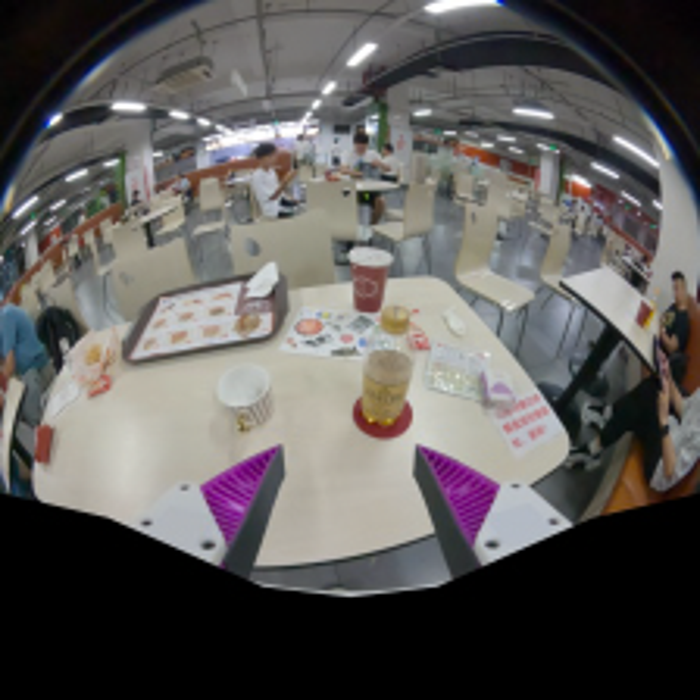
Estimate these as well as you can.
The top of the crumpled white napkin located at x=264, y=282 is 4.9 centimeters above the table.
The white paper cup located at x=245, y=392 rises 5.8 centimeters from the table.
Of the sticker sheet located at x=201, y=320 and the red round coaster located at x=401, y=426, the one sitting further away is the sticker sheet.
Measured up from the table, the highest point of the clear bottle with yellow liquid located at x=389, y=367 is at 17.4 centimeters.
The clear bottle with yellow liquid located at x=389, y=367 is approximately 5.8 centimeters in width.
